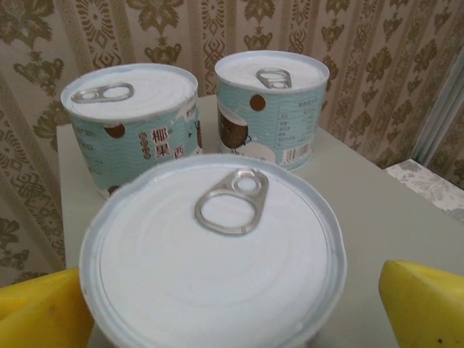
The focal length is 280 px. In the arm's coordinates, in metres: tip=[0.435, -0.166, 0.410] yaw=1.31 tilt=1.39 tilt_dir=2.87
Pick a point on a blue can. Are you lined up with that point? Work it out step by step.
Blue can: at (271, 90)
Where the gripper would land, going straight down: (239, 277)
Error right in the picture ≈ 0.019 m
Error up in the picture ≈ 0.101 m
Picture right, in the arm's axes = (cos(yaw), sin(yaw)) = (cos(1.31), sin(1.31)) = (0.258, 0.966)
Picture up, in the arm's axes = (-sin(yaw), cos(yaw)) = (-0.966, 0.258)
Move = error right * picture right + error up * picture up = 0.019 * (0.258, 0.966) + 0.101 * (-0.966, 0.258) = (-0.093, 0.044) m
New position = tip + move = (0.435, -0.166) + (-0.093, 0.044) = (0.342, -0.122) m
Length of the move = sqrt((-0.093)^2 + 0.044^2) = 0.103 m
Lined up (within 0.02 m)? 0.103 >= 0.02, so no
